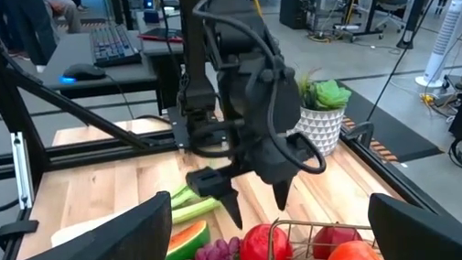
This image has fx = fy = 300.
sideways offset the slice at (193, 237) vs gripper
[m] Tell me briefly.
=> Close to 0.097 metres left.
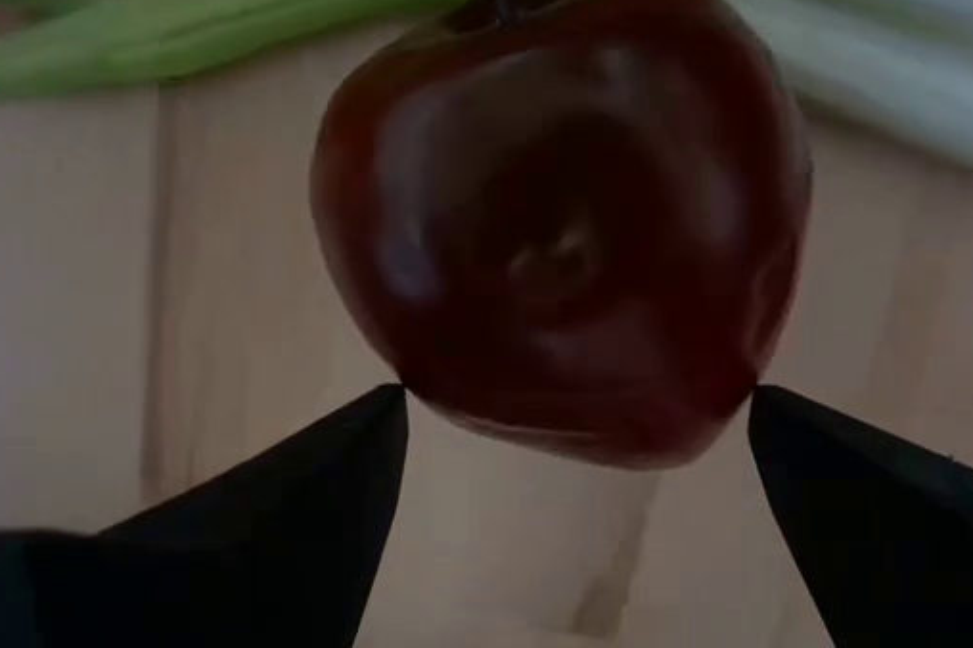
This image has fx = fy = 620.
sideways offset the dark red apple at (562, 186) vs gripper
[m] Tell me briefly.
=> Close to 0.006 metres left.
